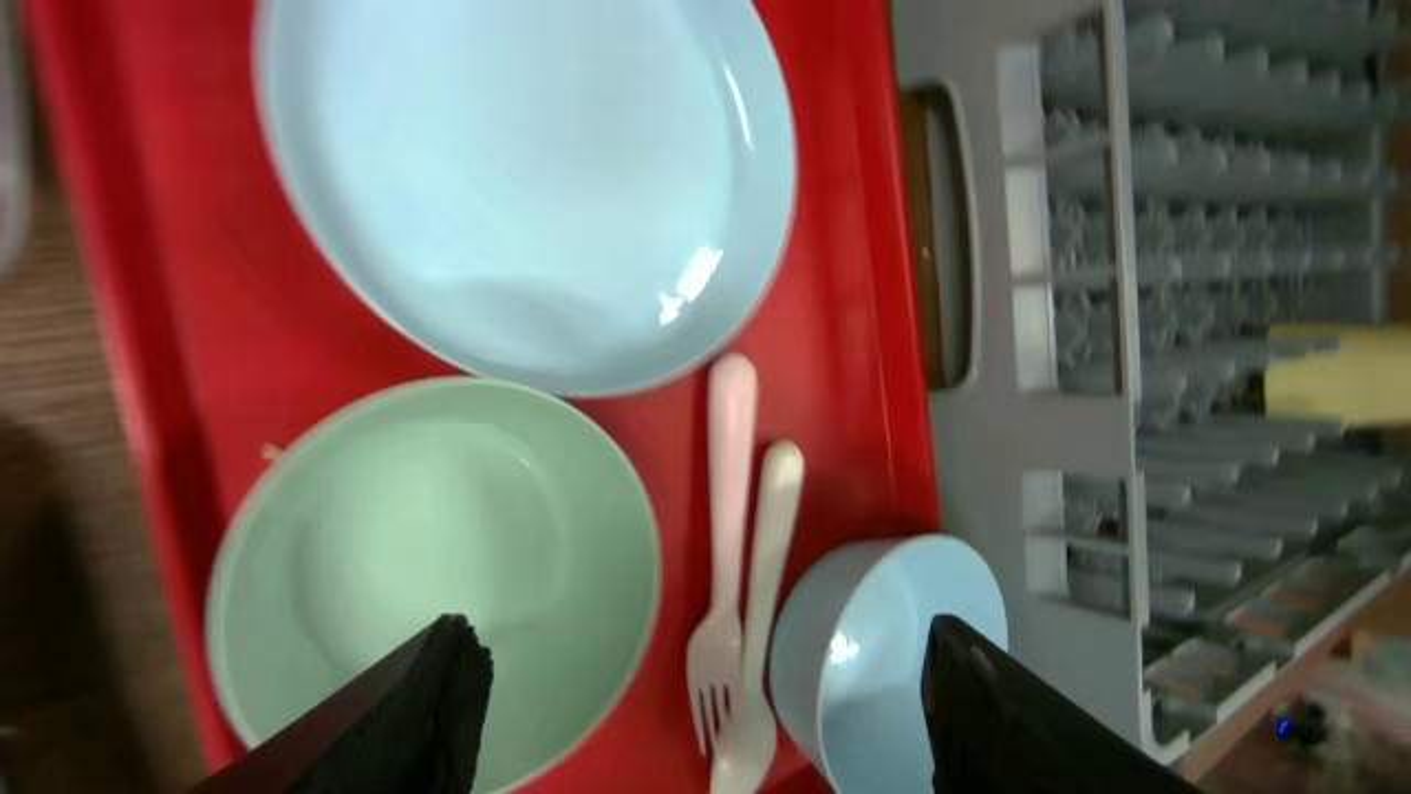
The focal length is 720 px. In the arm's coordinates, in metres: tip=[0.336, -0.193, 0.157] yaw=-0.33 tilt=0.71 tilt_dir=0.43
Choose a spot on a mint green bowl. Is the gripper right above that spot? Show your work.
Mint green bowl: at (453, 503)
Where the gripper would land: (439, 504)
Error right in the picture ≈ 0.004 m
Error up in the picture ≈ 0.000 m
Picture right, in the arm's axes = (cos(yaw), sin(yaw)) = (cos(-0.33), sin(-0.33)) = (0.946, -0.324)
Picture up, in the arm's axes = (-sin(yaw), cos(yaw)) = (0.324, 0.946)
Move = error right × picture right + error up × picture up = 0.004 × (0.946, -0.324) + 0.000 × (0.324, 0.946) = (0.004, -0.001) m
New position = tip + move = (0.336, -0.193) + (0.004, -0.001) = (0.340, -0.194) m
Length of the move = √(0.004² + (-0.001)²) = 0.004 m
Lined up (within 0.02 m)? 0.004 < 0.02, so yes
